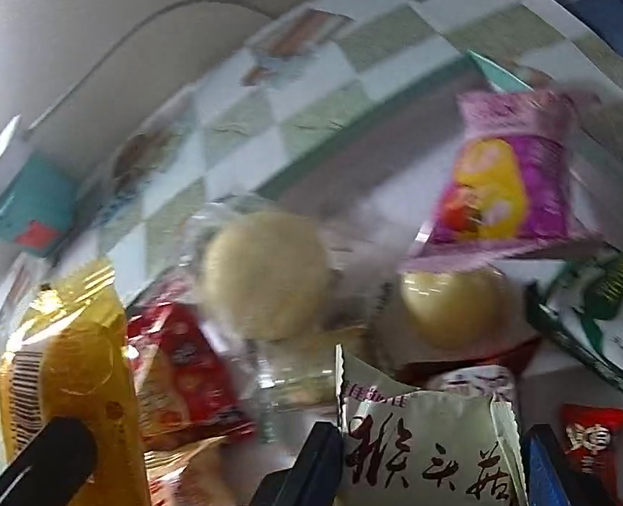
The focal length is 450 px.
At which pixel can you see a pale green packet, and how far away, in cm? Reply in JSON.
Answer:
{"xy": [432, 472], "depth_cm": 10.4}

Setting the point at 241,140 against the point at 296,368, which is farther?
the point at 241,140

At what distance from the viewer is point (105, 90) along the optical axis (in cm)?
40.6

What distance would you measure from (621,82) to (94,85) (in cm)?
44.9

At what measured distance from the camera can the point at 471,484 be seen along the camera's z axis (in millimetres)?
102

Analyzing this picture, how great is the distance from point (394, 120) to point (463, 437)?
0.182 meters

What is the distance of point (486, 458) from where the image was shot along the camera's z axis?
0.104 meters

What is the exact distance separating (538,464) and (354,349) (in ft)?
0.342

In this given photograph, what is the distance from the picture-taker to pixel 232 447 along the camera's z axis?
0.694 feet

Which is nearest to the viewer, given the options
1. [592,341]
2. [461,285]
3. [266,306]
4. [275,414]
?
[592,341]

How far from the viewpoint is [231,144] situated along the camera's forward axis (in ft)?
1.106

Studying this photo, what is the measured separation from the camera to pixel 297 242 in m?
0.190

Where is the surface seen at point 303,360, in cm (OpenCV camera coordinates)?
(-0.4, 4.6, 18.9)

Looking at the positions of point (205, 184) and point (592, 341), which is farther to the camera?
point (205, 184)

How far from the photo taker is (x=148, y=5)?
1.170 ft

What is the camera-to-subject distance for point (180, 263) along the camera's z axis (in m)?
0.220

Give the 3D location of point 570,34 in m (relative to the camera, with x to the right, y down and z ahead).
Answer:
(0.157, -0.152, 0.233)

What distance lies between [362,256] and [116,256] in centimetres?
23.3
